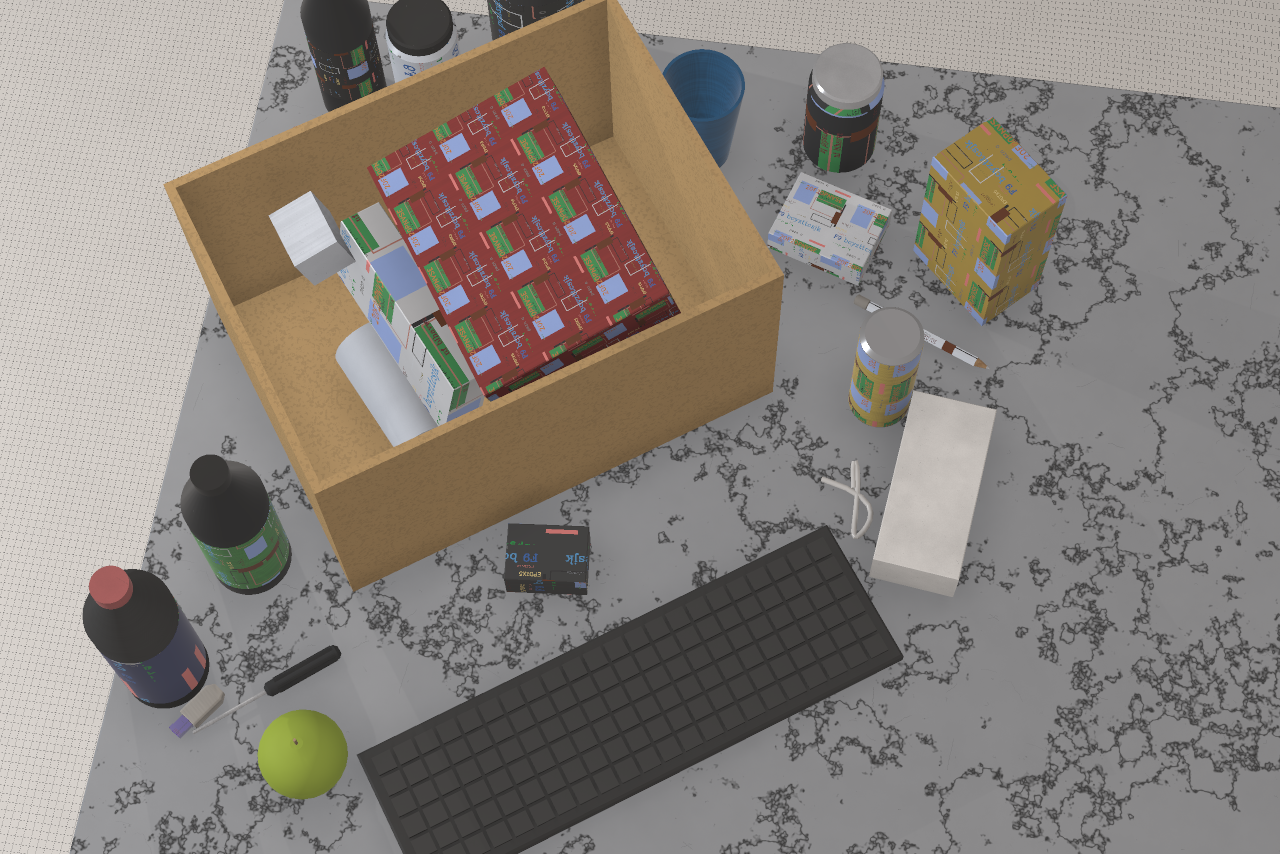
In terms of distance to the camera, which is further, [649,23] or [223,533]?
[649,23]

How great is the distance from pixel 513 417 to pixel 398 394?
178 mm

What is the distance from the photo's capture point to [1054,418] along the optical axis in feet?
6.28

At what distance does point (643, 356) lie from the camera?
5.682 ft

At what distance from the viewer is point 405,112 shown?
183.2 cm

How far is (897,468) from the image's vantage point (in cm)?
185.0

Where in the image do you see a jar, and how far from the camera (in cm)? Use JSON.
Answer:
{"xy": [843, 107], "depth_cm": 191.2}

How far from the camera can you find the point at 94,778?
1.80 m

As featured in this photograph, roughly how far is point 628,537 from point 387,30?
498 millimetres

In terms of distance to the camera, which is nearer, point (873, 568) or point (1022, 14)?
point (873, 568)

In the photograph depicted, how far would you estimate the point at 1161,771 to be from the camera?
178.9cm

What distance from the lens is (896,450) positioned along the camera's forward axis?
1.91 m

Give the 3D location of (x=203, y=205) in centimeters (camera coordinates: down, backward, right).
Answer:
(-18.1, -180.7, -35.6)

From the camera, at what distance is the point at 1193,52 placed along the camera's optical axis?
2.77 metres

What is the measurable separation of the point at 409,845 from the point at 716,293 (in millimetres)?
540

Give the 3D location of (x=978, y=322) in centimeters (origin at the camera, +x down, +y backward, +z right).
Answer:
(-9.2, -195.1, 29.8)

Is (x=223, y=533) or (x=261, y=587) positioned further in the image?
(x=261, y=587)

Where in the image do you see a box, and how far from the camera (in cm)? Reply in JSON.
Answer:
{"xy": [829, 228], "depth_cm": 196.1}

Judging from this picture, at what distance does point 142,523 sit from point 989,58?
46.53 inches
